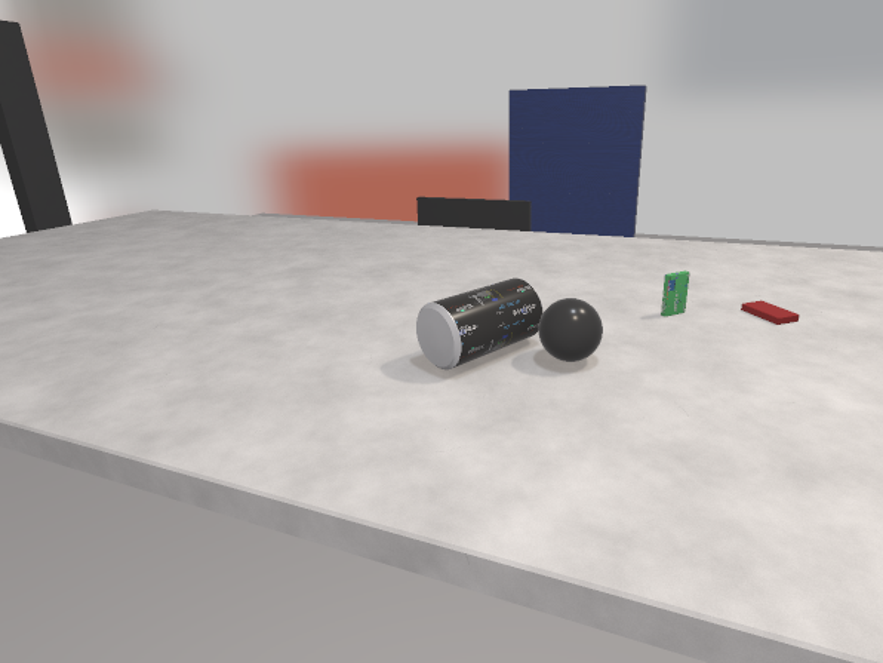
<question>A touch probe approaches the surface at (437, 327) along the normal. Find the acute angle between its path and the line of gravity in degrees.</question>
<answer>90</answer>
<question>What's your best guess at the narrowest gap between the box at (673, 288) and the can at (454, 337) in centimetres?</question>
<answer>16.8</answer>
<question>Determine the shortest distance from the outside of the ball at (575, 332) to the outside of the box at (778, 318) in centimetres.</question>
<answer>23.0</answer>
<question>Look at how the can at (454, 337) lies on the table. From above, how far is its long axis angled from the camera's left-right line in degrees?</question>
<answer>39</answer>
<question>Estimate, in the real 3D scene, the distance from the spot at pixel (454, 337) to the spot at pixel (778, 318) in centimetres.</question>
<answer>38.1</answer>
